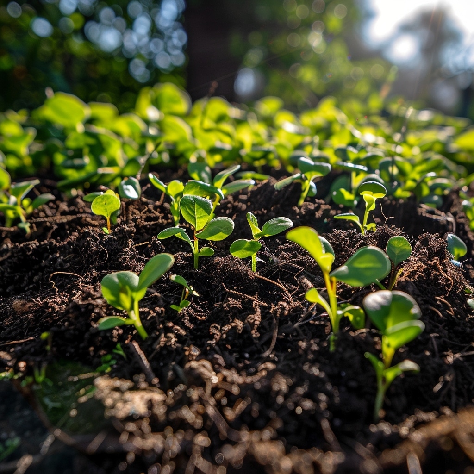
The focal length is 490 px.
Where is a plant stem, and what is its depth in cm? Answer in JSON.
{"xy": [137, 320], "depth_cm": 21.2}
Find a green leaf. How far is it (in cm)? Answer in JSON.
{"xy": [364, 267], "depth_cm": 19.7}
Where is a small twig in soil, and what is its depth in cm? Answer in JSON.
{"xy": [143, 363], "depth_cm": 20.7}
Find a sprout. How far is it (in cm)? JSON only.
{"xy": [393, 336], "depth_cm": 17.9}
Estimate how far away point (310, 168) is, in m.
0.280
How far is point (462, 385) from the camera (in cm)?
19.8
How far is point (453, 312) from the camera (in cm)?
22.9
